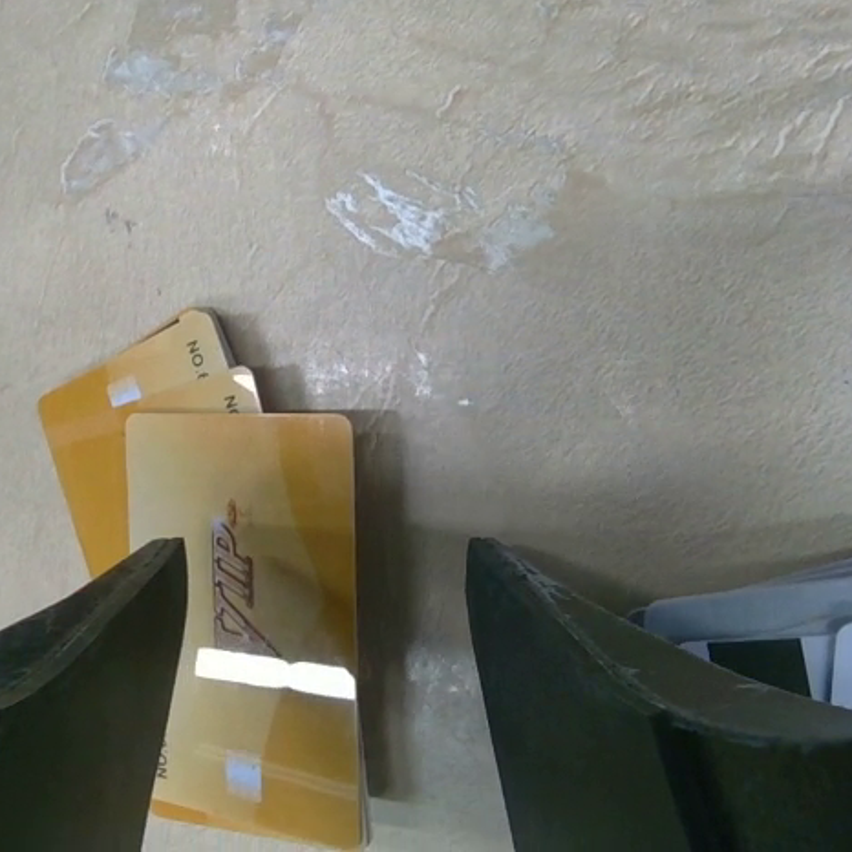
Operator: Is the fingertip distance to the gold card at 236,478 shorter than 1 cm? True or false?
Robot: false
